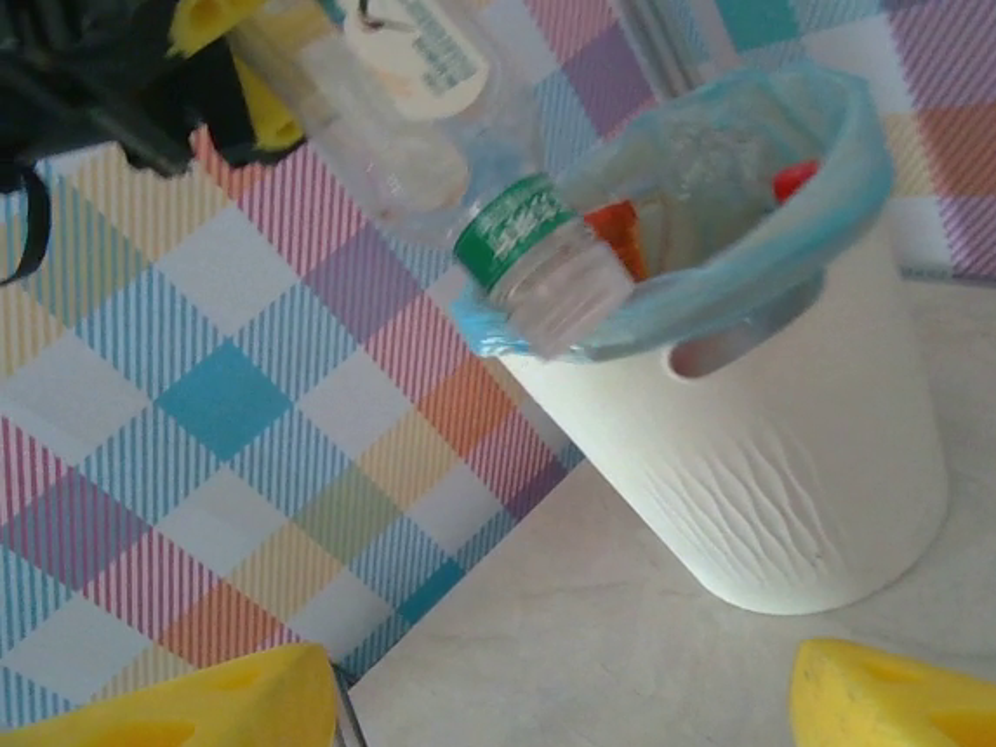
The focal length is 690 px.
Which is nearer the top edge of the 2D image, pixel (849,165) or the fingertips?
Pixel (849,165)
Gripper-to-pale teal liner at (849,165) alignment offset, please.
Right: 14.1 cm, up: 3.8 cm
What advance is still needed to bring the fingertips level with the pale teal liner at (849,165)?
Approximately 27.8 cm
